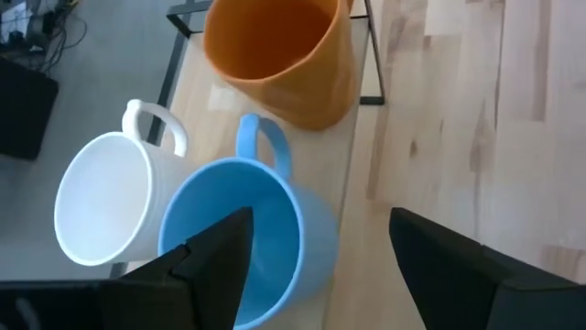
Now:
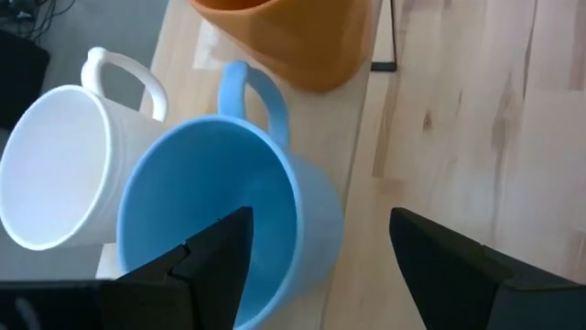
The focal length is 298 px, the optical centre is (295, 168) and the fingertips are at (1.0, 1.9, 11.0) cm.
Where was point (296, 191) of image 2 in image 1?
[298, 214]
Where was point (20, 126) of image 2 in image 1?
[74, 165]
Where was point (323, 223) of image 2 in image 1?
[321, 240]
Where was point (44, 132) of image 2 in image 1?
[94, 170]
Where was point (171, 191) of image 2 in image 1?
[199, 218]
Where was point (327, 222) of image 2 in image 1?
[325, 239]
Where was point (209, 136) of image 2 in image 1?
[229, 174]
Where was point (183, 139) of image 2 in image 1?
[209, 177]
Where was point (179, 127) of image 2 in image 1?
[207, 167]
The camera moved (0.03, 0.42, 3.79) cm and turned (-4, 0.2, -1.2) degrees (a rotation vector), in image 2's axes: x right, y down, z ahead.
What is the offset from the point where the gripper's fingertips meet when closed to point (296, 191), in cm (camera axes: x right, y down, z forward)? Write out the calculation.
Same point in image 1: (298, 214)
Lens distortion: small
With the camera's turn undone = (298, 214) rotated by (4, -0.2, 1.2) degrees = (296, 193)
Disparity in y = 193 - 191 = 2 px, too small to triangulate
Depth: about 10.0 cm
Right of the camera = (x - centre x) * depth / focal length = (296 - 295) * 10.0 / 298 = 0.0 cm
Down from the camera = (y - centre y) * depth / focal length = (191 - 168) * 10.0 / 298 = 0.8 cm
Offset = (right, down, depth) - fingertips = (0.0, 0.8, 10.0) - (1.0, 1.9, 11.0) = (-1.0, -1.1, -1.0) cm
Between the fingers? maybe
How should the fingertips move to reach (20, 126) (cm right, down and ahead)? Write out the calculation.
Same point in image 1: (74, 165)
Lens distortion: small
With the camera's turn undone = (74, 165) rotated by (4, -0.2, 1.2) degrees = (72, 139)
Disparity in x = 72 - 20 = 52 px
Pixels from centre = 72 - 295 = -223 px
Depth = (focal length * move right - pixels from centre * move ahead) / disparity = (298 * 0.03 - (-223) * 3.79) / 52 = (8.94 - (-845.17)) / 52 = 854.11 / 52 = 16.4 cm
Right of the camera: about -15.4 cm
Down from the camera: about -2.3 cm
Offset = (right, down, depth) - fingertips = (-15.4, -2.3, 16.4) - (1.0, 1.9, 11.0) = (-16.4, -4.2, 5.4) cm
Between the fingers? no
